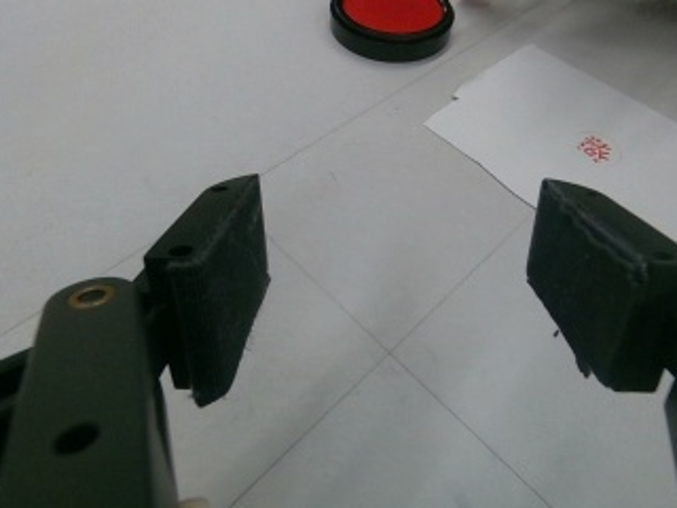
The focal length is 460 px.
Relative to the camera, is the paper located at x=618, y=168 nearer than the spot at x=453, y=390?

no

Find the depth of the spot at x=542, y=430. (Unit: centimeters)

Maybe 14.1 cm.

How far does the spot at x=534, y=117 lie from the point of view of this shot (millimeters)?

223 mm, roughly.

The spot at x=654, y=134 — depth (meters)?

It's 0.218 m away.

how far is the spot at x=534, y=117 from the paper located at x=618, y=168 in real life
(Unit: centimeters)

Just about 4.7 cm.

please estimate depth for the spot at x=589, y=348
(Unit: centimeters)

The camera is 8.4 cm from the spot at x=589, y=348.

